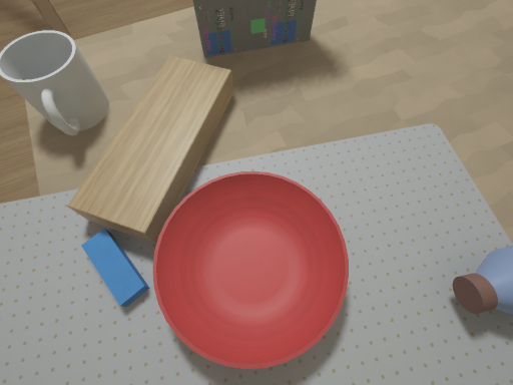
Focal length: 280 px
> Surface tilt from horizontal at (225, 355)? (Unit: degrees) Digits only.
59
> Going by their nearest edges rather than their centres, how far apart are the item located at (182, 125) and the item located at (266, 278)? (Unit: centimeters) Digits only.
1.4
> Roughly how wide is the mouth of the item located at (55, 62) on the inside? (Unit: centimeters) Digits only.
7.1
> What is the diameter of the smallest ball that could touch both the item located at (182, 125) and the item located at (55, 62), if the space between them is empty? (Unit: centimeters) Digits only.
5.1
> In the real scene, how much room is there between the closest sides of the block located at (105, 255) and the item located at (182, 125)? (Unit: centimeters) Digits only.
0.4
